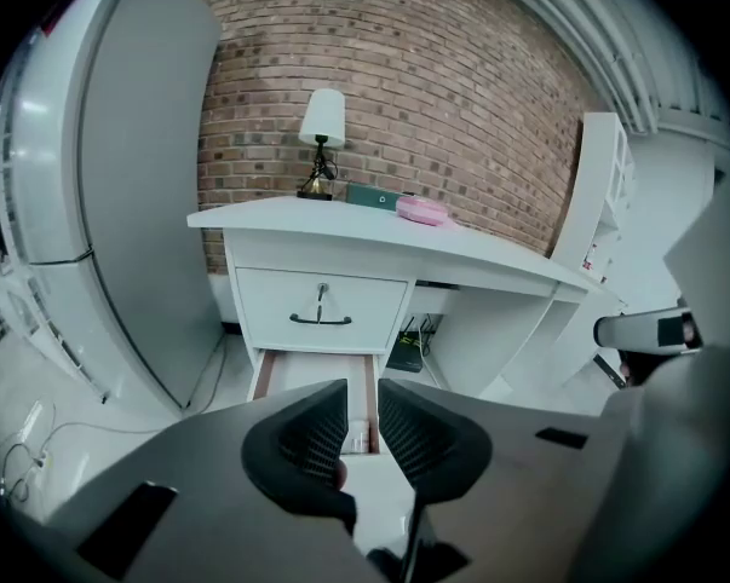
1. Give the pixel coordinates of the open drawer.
<291, 377>
